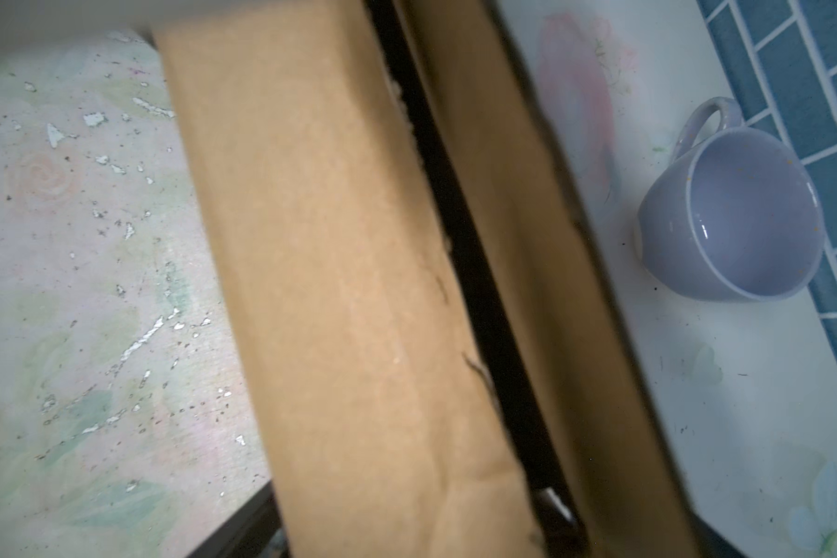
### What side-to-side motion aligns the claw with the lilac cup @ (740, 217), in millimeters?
About 244 millimeters to the right, I think.

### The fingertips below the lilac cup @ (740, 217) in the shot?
Yes.

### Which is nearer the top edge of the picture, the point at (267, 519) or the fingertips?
The fingertips are nearer the top of the picture than the point at (267, 519).

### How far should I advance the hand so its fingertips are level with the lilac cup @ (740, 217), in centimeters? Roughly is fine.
Approx. 20 centimeters.

